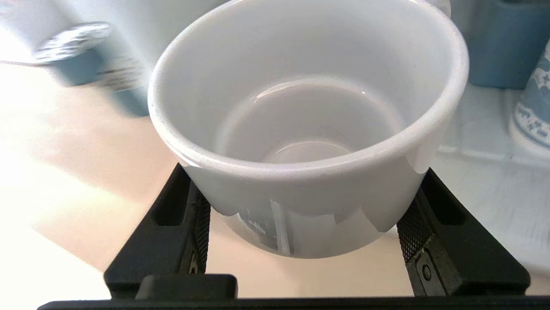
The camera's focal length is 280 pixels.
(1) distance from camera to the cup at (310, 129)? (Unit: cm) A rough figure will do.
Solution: approximately 13 centimetres
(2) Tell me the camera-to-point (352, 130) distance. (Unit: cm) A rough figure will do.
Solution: approximately 12 centimetres
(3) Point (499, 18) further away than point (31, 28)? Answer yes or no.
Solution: no
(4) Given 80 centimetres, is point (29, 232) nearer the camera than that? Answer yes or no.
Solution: yes
